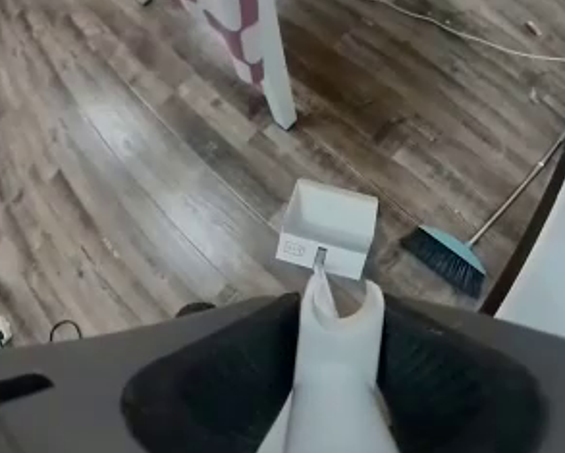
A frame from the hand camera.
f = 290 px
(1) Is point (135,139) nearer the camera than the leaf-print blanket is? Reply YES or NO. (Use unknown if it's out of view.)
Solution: unknown
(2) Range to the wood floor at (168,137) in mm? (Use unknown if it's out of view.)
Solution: 925 mm
